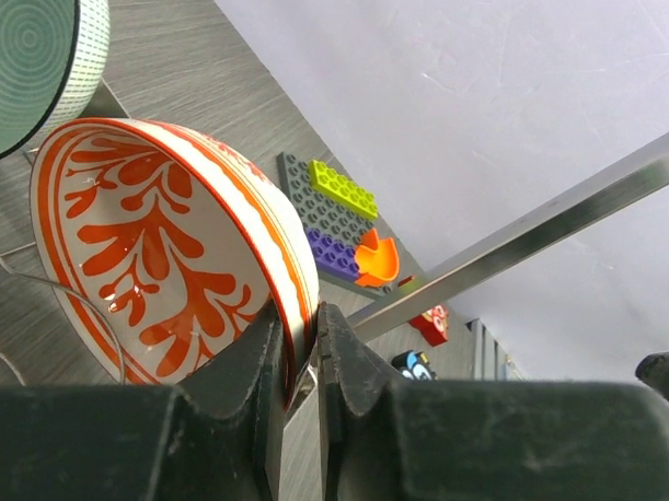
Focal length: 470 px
The distance between the lens and point (491, 272) is 18 centimetres.
With point (535, 28) set to zero depth, point (477, 336) sits at 16 centimetres.
Looking through the camera, point (276, 395) is about 10 centimetres away.
The photo places point (218, 67) at a depth of 45 centimetres.
Point (80, 204) appears at a camera distance of 17 centimetres.
The distance of point (491, 272) from point (218, 67) is about 37 centimetres.
The estimated distance from point (276, 395) to point (535, 28) is 49 centimetres.
Point (206, 300) sits 18 centimetres from the camera.
